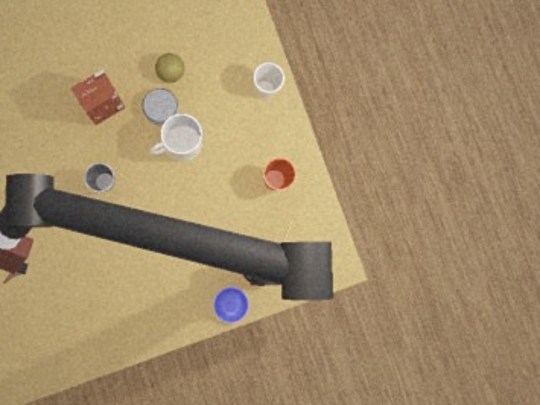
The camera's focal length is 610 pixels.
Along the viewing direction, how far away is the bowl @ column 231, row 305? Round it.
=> 1.4 meters.
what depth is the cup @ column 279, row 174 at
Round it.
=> 1.5 meters.
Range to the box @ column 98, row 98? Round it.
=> 1.3 meters.
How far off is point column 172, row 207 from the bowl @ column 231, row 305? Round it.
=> 0.3 meters.
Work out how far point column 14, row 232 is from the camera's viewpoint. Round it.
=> 0.9 meters.
